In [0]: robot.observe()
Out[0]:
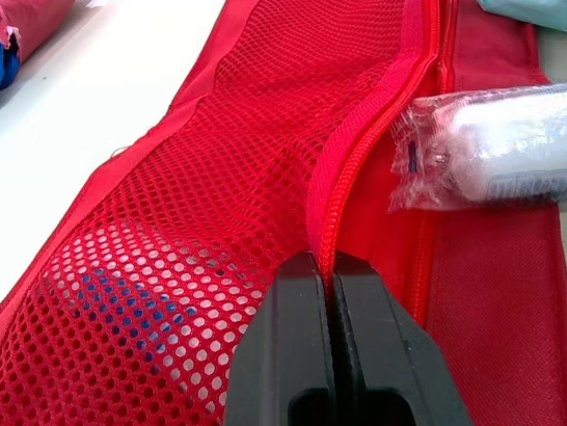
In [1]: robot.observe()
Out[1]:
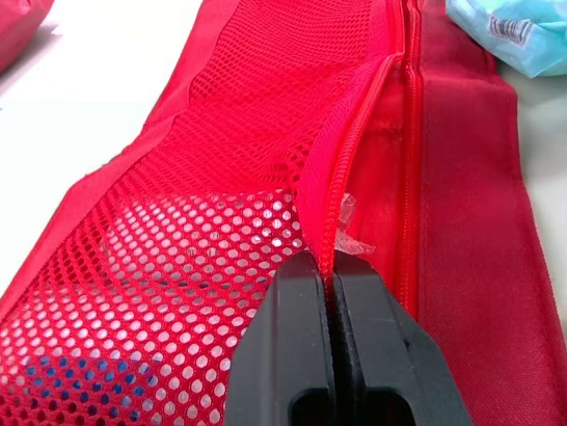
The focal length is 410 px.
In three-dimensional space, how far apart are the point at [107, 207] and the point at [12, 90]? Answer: 27.7 centimeters
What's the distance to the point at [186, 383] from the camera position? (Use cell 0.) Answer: 9.3 centimeters
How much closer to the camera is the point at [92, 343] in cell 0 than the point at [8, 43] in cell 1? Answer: 25.7 centimeters
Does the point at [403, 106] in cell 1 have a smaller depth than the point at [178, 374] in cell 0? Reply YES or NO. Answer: NO
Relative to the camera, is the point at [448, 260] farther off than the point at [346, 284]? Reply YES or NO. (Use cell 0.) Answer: YES
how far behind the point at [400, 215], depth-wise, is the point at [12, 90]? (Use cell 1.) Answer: 22.5 centimeters
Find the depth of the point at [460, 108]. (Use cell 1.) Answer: 15.7 centimeters
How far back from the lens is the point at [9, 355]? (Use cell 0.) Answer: 10.8 centimeters
